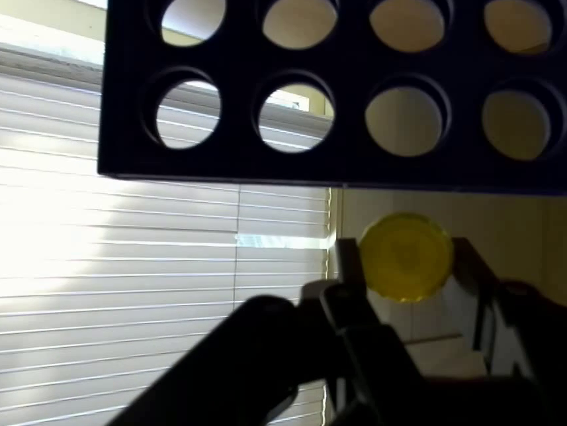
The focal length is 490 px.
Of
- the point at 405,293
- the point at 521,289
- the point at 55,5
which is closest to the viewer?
the point at 521,289

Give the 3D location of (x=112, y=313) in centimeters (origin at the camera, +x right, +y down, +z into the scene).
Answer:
(-21.2, 12.4, 62.3)

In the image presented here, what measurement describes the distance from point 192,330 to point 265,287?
5.05 inches

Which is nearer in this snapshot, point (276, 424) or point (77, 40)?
point (77, 40)

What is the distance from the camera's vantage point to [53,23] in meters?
0.598

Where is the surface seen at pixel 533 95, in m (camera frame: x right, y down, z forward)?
(0.078, -0.036, 0.146)

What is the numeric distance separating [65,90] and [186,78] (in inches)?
19.74

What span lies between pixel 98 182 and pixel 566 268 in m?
1.009

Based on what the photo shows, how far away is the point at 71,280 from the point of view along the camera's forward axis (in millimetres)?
598

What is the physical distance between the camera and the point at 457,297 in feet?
0.493

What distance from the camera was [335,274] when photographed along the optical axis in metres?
0.807

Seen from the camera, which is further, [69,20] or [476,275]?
[69,20]

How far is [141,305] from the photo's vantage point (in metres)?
0.644

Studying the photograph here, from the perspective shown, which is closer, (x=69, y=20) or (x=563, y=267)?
(x=69, y=20)

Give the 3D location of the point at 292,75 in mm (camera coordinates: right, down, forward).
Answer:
(3, -43, 150)

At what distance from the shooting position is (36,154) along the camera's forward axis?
1.897 ft

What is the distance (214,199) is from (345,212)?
9.16 inches

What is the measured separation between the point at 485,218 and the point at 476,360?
0.985 ft

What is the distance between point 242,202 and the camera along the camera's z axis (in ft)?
2.388

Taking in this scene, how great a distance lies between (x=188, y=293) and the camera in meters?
0.679

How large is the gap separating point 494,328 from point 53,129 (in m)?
0.581

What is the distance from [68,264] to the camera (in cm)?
59.6

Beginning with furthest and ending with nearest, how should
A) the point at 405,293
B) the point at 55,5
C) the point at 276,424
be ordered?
the point at 276,424
the point at 55,5
the point at 405,293
